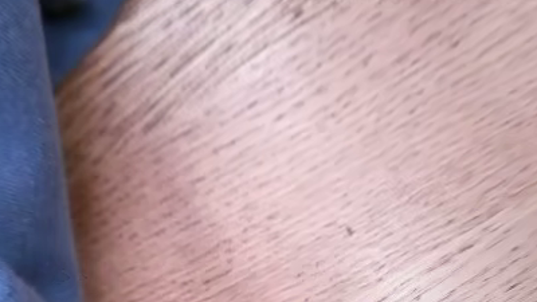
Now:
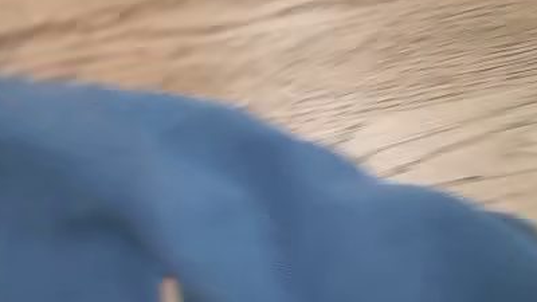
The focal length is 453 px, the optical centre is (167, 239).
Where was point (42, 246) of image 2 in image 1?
out of view
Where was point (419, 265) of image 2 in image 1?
out of view
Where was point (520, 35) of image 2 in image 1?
out of view
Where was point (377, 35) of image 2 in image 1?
out of view
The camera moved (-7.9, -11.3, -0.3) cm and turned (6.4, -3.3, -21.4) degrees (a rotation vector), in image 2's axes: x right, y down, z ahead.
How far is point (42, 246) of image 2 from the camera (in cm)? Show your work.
Match in image 1: out of view, so can't triangulate
Depth by eye ~ 16.2 cm
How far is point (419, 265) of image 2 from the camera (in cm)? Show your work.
Match in image 1: out of view, so can't triangulate
Depth by eye ~ 14.4 cm
